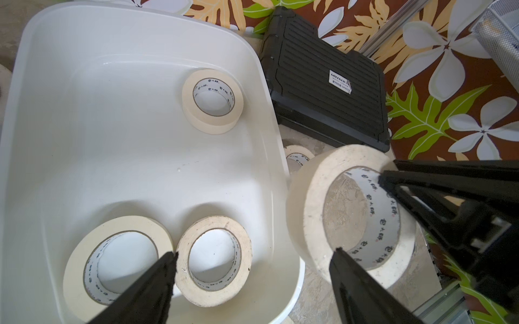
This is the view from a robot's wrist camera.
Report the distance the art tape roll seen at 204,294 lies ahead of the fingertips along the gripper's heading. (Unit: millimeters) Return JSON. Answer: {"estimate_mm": 85}
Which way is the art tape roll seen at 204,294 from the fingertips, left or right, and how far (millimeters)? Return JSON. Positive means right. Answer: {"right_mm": -74}
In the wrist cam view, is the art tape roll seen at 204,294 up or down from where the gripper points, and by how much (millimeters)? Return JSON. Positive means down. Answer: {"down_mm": 186}
